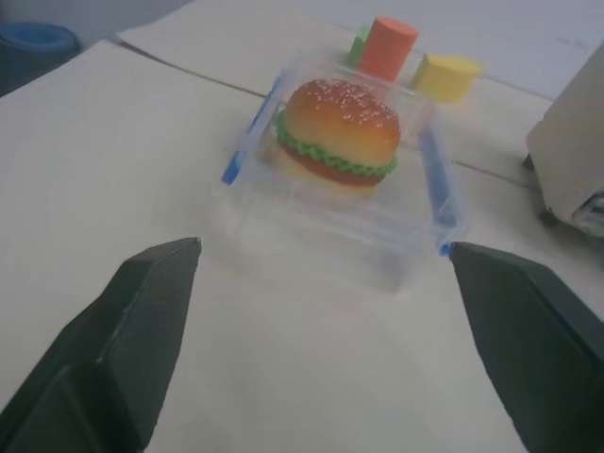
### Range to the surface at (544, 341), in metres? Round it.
0.06 metres

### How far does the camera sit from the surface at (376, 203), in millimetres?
279 millimetres

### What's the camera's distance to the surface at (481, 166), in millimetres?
372 millimetres

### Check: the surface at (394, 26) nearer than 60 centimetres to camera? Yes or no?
Yes

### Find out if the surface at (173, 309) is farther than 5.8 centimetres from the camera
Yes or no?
Yes

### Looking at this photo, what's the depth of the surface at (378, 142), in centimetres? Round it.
24 centimetres

